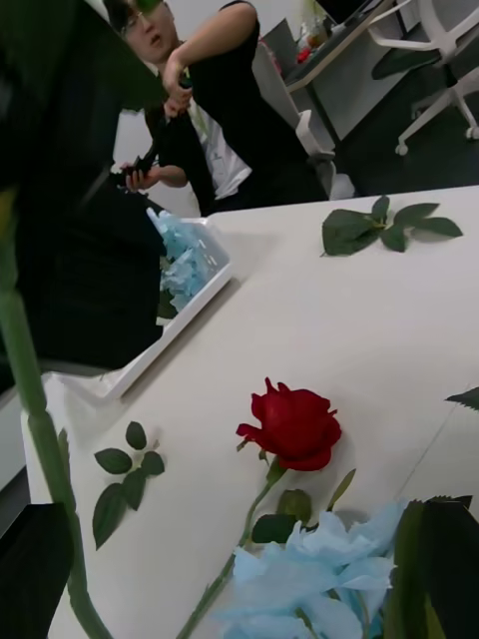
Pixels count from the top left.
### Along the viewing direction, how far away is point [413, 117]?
2.486 metres.

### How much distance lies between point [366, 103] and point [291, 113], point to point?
1.842 metres.

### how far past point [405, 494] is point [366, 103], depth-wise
2.681 metres.

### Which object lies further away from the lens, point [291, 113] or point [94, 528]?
Point [291, 113].

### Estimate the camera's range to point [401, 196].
0.583 metres.

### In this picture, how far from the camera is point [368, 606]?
0.190 metres.

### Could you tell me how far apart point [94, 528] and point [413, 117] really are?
2.866 metres.

